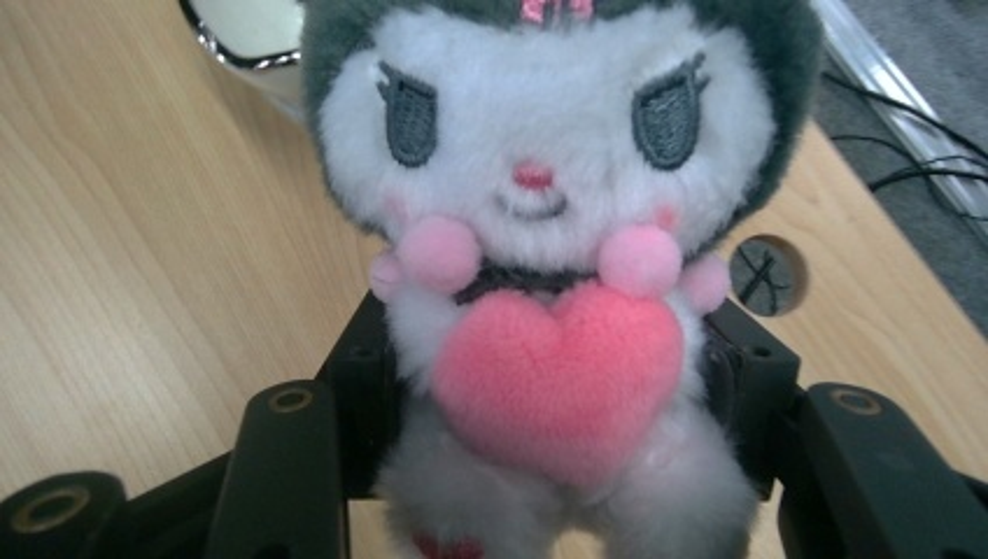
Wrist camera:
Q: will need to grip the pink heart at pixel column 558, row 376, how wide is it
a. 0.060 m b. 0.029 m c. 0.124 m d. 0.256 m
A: b
